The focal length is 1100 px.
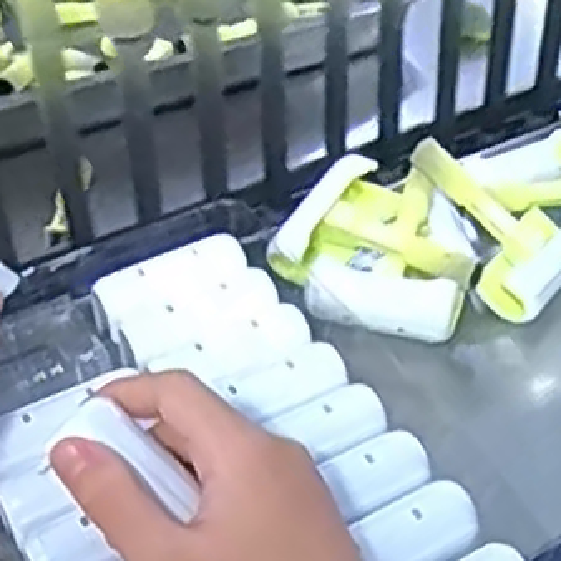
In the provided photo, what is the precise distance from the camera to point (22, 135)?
0.68 m

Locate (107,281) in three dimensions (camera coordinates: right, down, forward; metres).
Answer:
(-0.083, 0.001, 0.537)

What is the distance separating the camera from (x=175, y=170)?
2.146ft

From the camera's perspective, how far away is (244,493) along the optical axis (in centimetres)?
36.0

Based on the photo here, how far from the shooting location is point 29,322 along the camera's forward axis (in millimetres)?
529

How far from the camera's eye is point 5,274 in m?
0.47

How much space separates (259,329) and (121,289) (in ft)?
0.25

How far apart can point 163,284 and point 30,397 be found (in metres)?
0.09

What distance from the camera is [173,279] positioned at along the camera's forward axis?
533mm

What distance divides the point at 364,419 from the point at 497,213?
0.18 meters

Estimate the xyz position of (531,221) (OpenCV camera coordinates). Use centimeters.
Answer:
(14.1, -3.3, 61.0)

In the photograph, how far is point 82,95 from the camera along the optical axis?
674 mm

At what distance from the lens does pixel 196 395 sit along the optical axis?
387 mm

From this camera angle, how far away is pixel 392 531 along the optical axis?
0.42m

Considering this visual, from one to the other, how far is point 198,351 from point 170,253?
0.07m

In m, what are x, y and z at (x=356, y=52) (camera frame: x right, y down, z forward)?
(0.053, -0.159, 0.770)

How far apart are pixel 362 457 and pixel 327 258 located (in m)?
0.15
